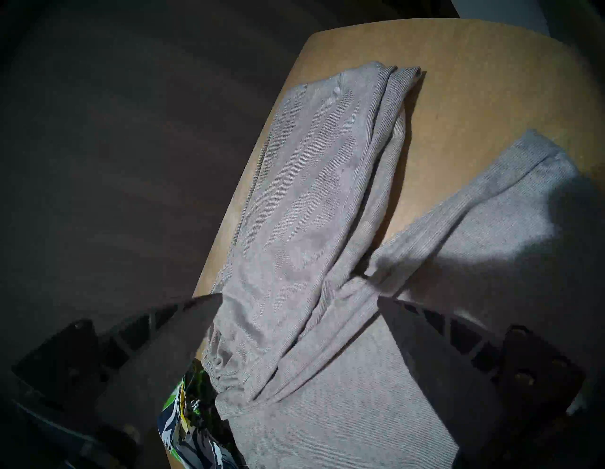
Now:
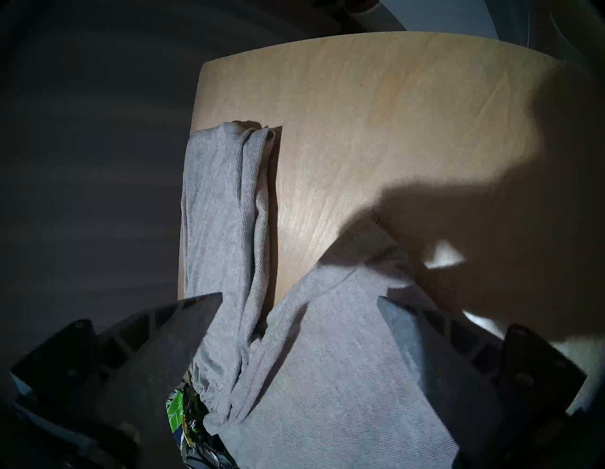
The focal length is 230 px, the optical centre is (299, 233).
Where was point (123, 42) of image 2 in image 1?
[211, 10]
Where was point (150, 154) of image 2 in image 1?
[203, 126]
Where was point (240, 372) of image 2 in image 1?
[303, 329]
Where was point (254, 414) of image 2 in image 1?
[311, 385]
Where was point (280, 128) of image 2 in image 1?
[424, 72]
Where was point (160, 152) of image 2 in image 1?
[212, 126]
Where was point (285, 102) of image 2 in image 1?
[430, 55]
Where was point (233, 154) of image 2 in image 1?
[374, 82]
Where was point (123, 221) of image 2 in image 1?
[154, 184]
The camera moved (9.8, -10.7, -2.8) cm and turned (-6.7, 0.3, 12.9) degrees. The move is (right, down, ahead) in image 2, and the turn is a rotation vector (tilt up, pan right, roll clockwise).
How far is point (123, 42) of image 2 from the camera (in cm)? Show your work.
Same point in image 1: (211, 10)
Lens distortion: too large to triangulate
Depth by eye ~ 54.6 cm
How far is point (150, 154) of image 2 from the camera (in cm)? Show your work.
Same point in image 1: (203, 126)
Lens distortion: too large to triangulate
Depth by eye ~ 78.7 cm
